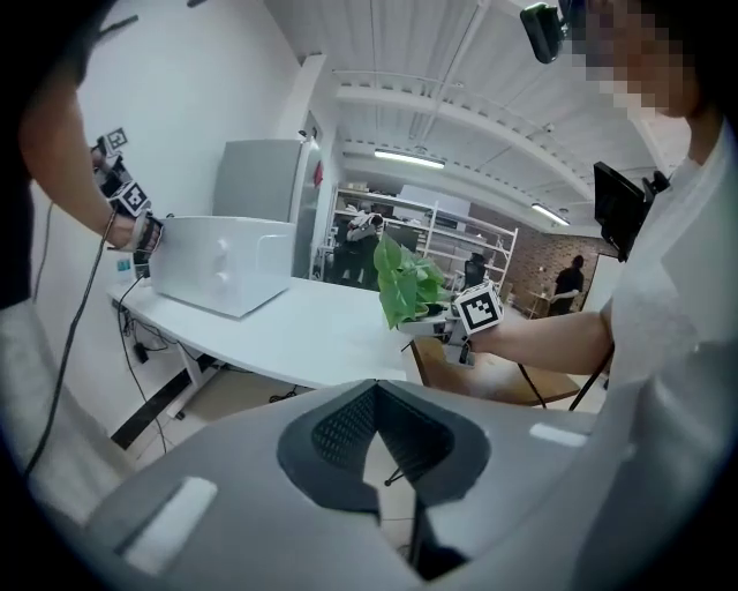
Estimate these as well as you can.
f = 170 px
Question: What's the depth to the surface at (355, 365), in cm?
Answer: 34.2 cm

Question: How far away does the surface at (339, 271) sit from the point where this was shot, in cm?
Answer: 255.2 cm

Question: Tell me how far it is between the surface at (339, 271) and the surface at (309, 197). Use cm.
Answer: 157.2 cm

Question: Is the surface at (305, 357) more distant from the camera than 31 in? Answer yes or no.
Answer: no

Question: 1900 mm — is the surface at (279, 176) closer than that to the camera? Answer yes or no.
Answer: yes

